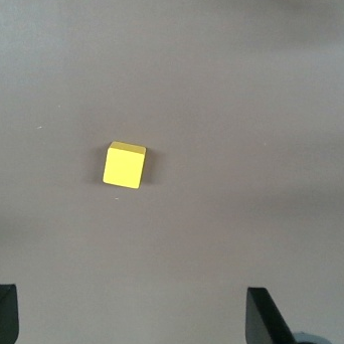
[request] In this image, is the block at (124, 165) less than 30 cm from the tips of the fingers? Reply YES or NO.
[reply] NO
